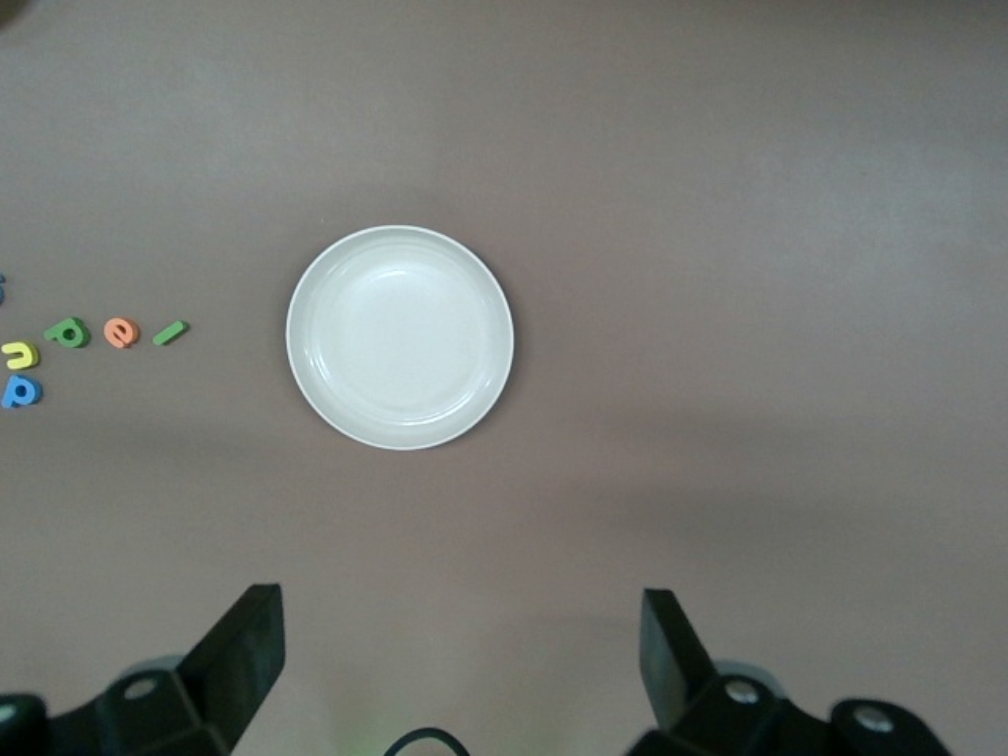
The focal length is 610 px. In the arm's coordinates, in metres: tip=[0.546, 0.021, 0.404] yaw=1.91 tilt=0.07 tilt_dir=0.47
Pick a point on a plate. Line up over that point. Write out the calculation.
Plate: at (400, 329)
Spot straight below the gripper: (487, 365)
Offset right in the image ≈ -0.078 m
Offset up in the image ≈ 0.033 m
Image right, in the arm's axes = (cos(yaw), sin(yaw)) = (cos(1.91), sin(1.91)) = (-0.333, 0.943)
Image up, in the arm's axes = (-sin(yaw), cos(yaw)) = (-0.943, -0.333)
Move = offset right × image right + offset up × image up = -0.078 × (-0.333, 0.943) + 0.033 × (-0.943, -0.333) = (-0.005, -0.085) m
New position = tip + move = (0.546, 0.021) + (-0.005, -0.085) = (0.541, -0.064) m
Distance to move = √((-0.005)² + (-0.085)²) = 0.085 m
Lined up before moving (within 0.02 m)? 0.085 ≥ 0.02, so no
